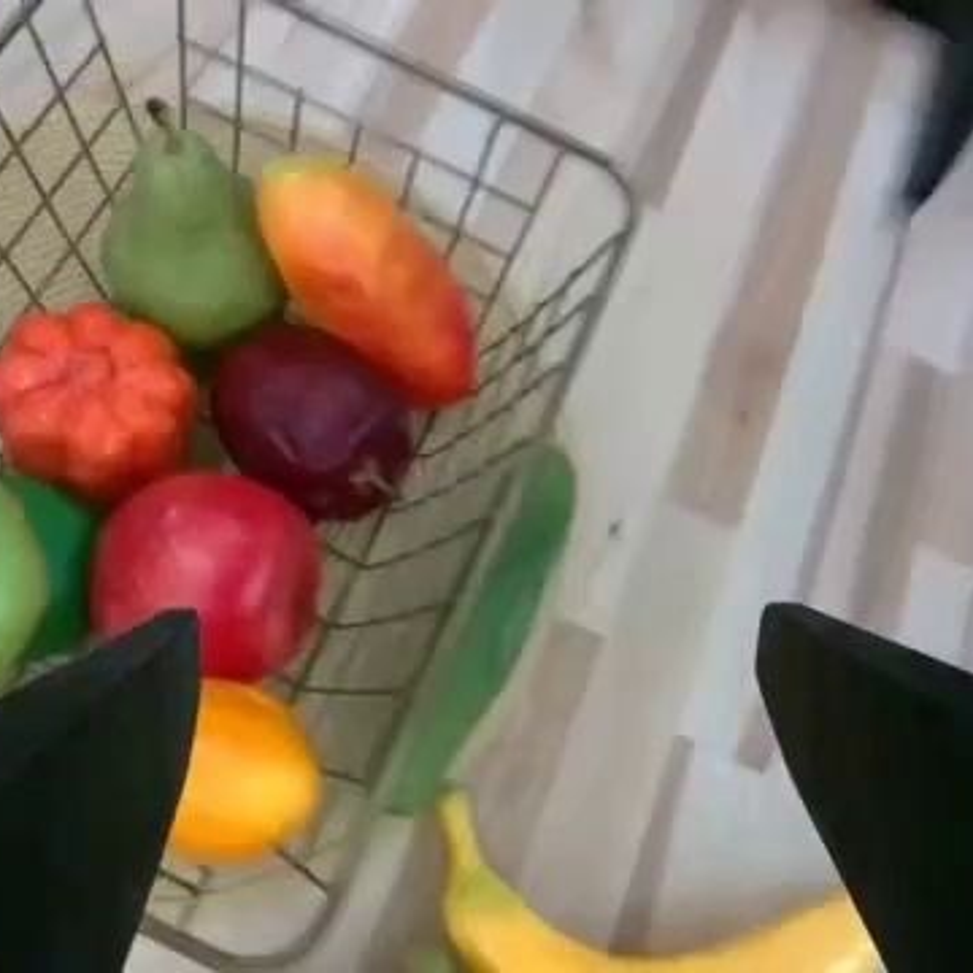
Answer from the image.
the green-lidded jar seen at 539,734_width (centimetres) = no green-lidded jar visible
can see the pear = yep
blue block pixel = not in the image
